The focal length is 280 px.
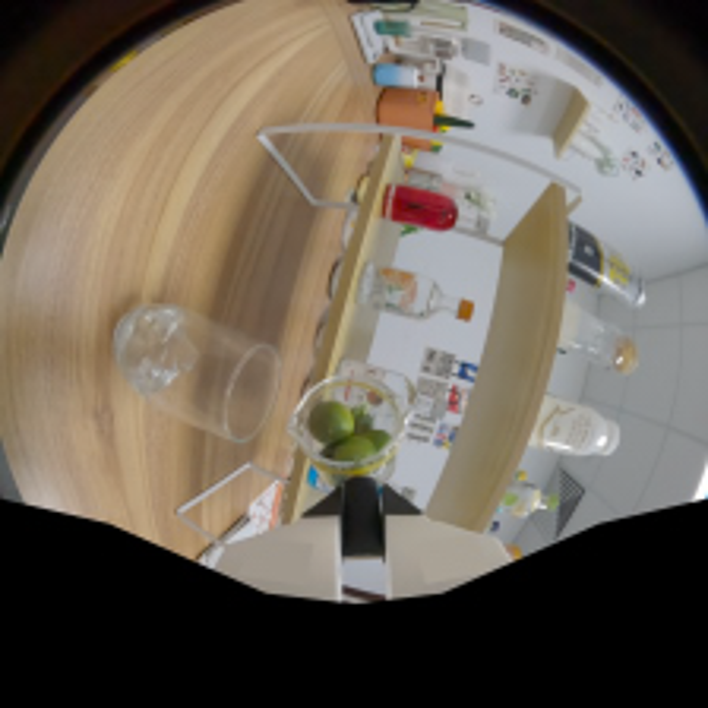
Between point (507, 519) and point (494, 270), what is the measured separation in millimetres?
2183

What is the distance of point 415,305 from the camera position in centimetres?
21.4

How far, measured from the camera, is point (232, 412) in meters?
0.172

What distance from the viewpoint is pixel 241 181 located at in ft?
0.792

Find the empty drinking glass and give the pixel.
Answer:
(197, 368)

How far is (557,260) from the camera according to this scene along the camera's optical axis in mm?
170

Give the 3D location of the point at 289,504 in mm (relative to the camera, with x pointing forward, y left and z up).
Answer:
(220, 59, -135)

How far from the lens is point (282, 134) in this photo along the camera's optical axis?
0.260m

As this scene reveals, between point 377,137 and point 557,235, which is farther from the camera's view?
point 377,137

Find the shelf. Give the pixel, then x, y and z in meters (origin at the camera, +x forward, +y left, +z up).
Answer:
[513, 346], at (0.250, -0.163, 0.010)

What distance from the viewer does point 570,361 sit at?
5.733ft

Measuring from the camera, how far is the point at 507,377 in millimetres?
247

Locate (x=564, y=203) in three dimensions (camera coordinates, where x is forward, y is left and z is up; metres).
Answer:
(0.160, -0.189, 0.137)

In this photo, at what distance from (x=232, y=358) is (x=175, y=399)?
46 mm

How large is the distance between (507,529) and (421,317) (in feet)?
8.949

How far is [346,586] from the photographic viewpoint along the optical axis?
7.162 ft

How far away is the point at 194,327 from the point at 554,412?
0.280 metres

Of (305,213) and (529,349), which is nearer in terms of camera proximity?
(529,349)

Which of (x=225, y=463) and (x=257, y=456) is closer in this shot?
(x=225, y=463)

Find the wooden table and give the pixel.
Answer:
[143, 191]
